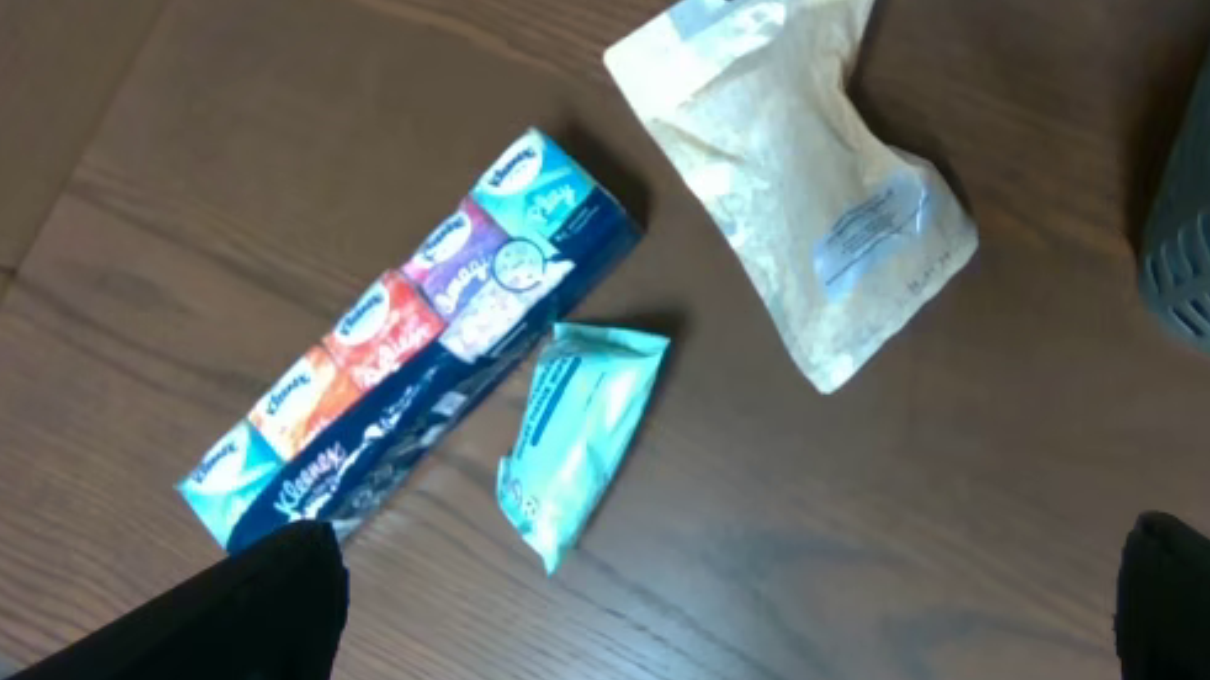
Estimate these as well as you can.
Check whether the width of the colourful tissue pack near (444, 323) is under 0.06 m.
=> No
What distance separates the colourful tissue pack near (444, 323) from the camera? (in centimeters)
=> 40.3 cm
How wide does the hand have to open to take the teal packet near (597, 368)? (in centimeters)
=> 5.1 cm
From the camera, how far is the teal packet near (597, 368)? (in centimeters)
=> 39.5 cm
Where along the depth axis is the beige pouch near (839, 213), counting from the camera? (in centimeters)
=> 39.9 cm
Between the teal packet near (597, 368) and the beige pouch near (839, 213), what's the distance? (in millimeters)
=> 142 mm
